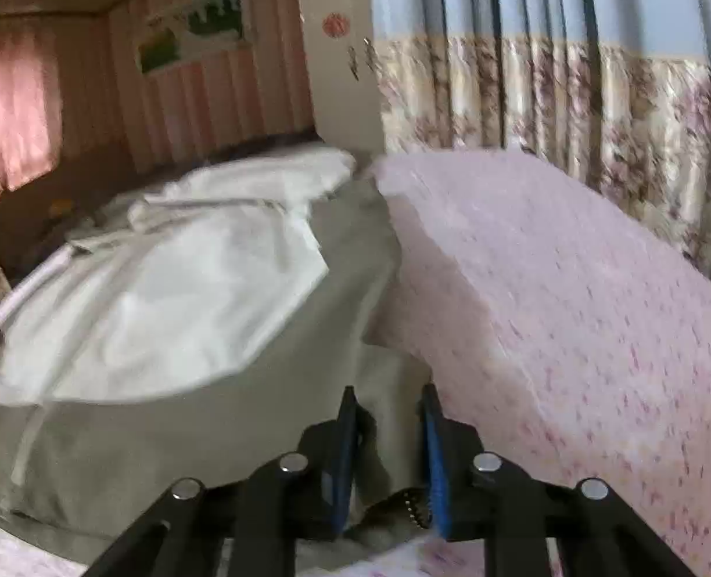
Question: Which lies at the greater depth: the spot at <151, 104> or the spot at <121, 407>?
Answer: I'd go with the spot at <151, 104>.

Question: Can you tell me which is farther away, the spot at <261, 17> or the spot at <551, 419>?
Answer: It would be the spot at <261, 17>.

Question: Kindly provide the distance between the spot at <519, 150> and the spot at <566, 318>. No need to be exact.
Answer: 56 centimetres

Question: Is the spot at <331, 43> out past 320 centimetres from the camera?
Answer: no

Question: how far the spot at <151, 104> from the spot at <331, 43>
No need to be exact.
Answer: Just about 206 centimetres.

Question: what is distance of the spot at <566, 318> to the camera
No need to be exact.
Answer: The camera is 18 centimetres from the spot at <566, 318>.

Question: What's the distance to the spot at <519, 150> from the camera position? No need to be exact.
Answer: It's roughly 62 centimetres from the lens.

